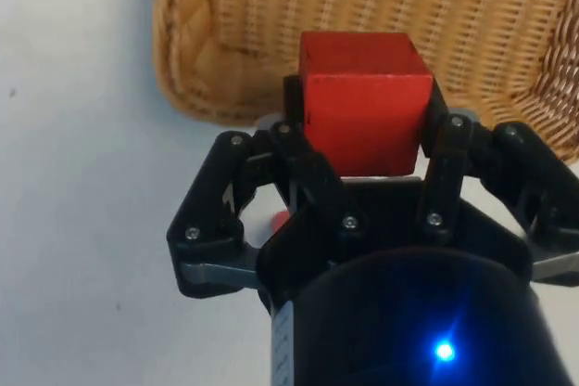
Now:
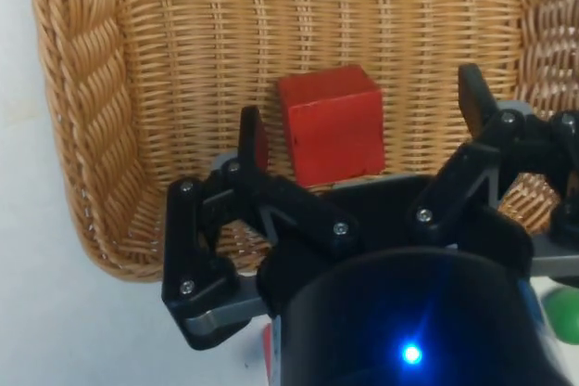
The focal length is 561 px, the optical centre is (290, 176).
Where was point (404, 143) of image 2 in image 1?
[457, 50]
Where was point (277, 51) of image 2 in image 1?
out of view
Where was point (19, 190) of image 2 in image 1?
[79, 18]
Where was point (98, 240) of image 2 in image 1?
[173, 68]
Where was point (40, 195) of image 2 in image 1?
[98, 28]
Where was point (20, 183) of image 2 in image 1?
[82, 10]
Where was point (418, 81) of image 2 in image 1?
out of view
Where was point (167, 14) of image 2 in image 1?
out of view
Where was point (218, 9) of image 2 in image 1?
out of view
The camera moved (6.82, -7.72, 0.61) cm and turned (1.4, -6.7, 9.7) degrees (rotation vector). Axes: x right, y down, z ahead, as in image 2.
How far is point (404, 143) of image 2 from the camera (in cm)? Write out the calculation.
Match in image 1: (457, 50)
Lens distortion: small
Corrected for the turn = (457, 50) rotated by (-1.4, 6.7, -9.7) degrees = (506, 27)
Parallax in y = 27 - 143 = -116 px
Pixels from centre = 27 - 176 = -149 px
Depth = (focal length * move down - pixels from centre * move ahead) / parallax = (561 * (-7.72) - (-149) * 0.61) / (-116) = (-4330.92 - (-90.89)) / (-116) = -4240.03 / (-116) = 36.6 cm
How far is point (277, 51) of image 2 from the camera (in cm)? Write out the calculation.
Match in image 1: out of view, so can't triangulate
Depth by eye ≈ 33.2 cm
